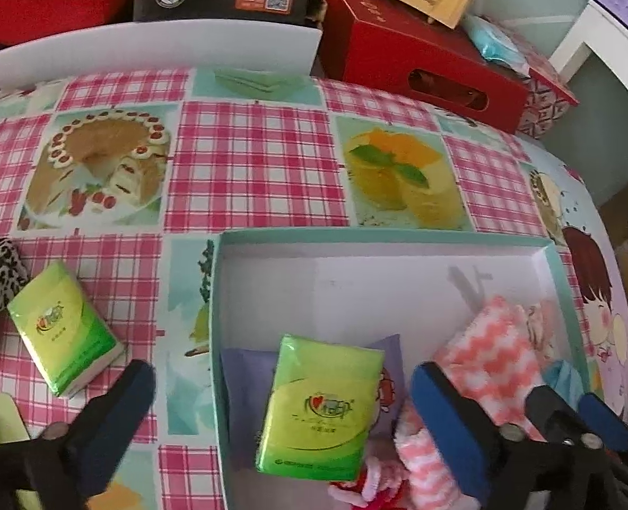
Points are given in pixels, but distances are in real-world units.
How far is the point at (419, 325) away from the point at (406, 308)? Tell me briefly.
The distance is about 15 mm.

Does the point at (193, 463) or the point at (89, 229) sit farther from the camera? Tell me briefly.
The point at (89, 229) is the more distant one.

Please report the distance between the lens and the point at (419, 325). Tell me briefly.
The camera is 204 mm from the point at (419, 325).

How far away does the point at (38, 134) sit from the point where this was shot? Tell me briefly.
Roughly 187 mm from the viewpoint.

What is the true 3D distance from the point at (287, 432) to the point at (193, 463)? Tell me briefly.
That's roughly 63 mm.

